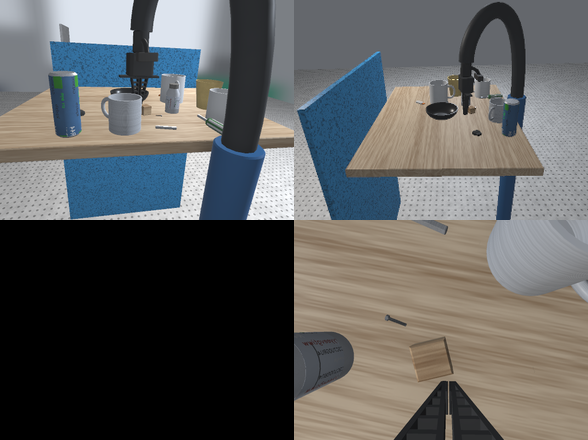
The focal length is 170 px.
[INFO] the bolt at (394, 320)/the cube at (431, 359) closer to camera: The cube.
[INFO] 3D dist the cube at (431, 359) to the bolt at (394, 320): 5.1 cm.
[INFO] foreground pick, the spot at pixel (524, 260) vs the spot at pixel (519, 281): The spot at pixel (524, 260).
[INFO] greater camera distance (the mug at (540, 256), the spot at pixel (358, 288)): The spot at pixel (358, 288).
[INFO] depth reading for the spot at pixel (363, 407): 15.6 cm.
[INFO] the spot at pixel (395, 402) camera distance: 15.5 cm.
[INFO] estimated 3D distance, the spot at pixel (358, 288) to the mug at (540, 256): 14.1 cm.
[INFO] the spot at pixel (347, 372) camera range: 15.5 cm.
